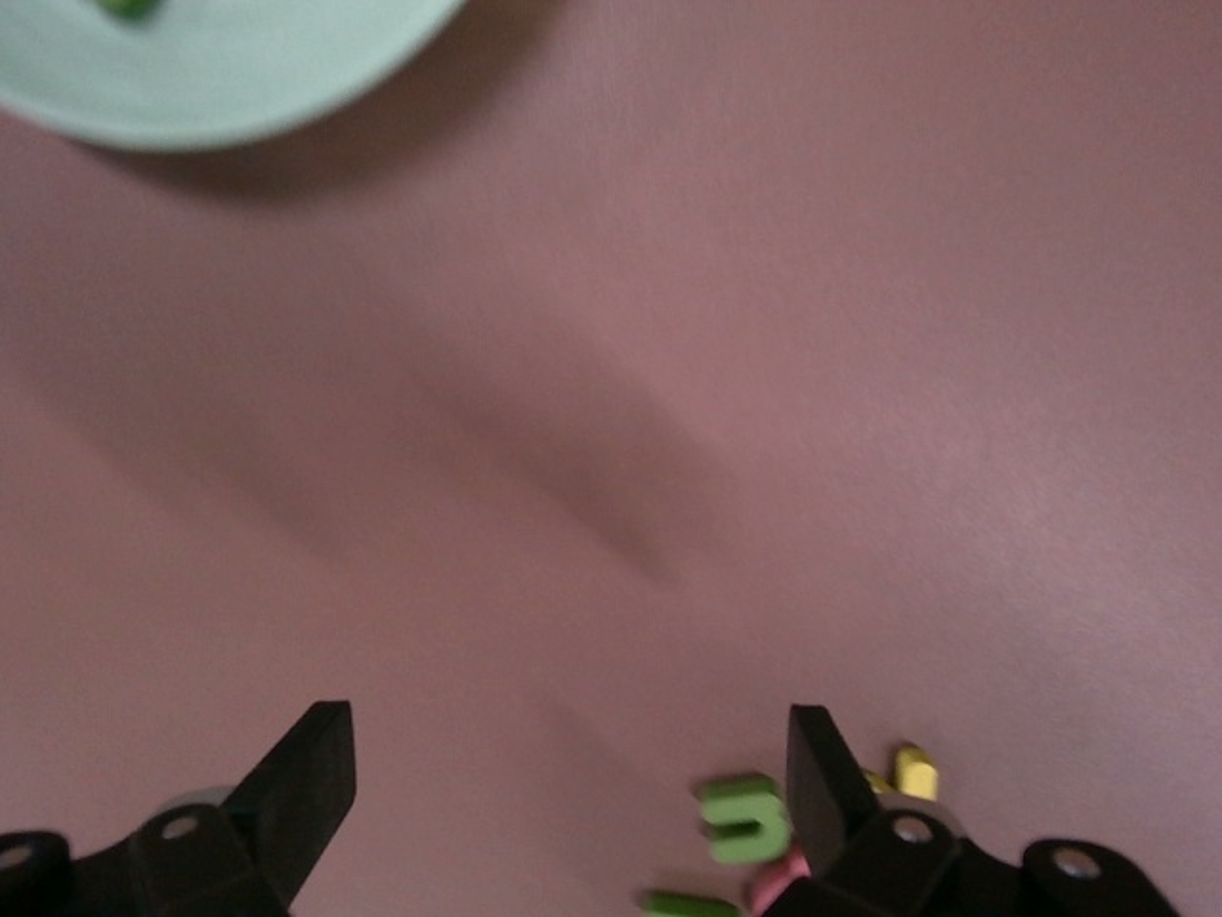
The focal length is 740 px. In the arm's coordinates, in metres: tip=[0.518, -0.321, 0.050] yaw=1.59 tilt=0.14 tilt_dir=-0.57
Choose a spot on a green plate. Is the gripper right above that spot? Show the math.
Green plate: at (230, 86)
Where the gripper would land: (598, 633)
Offset right in the picture ≈ -0.085 m
Offset up in the picture ≈ 0.152 m
Picture right, in the arm's axes = (cos(yaw), sin(yaw)) = (cos(1.59), sin(1.59)) = (-0.019, 1.000)
Picture up, in the arm's axes = (-sin(yaw), cos(yaw)) = (-1.000, -0.019)
Move = offset right · picture right + offset up · picture up = -0.085 · (-0.019, 1.000) + 0.152 · (-1.000, -0.019) = (-0.150, -0.088) m
Target = tip + move = (0.518, -0.321) + (-0.150, -0.088) = (0.368, -0.409) m
Distance to move = √((-0.150)² + (-0.088)²) = 0.174 m
Lined up (within 0.02 m)? 0.174 ≥ 0.02, so no
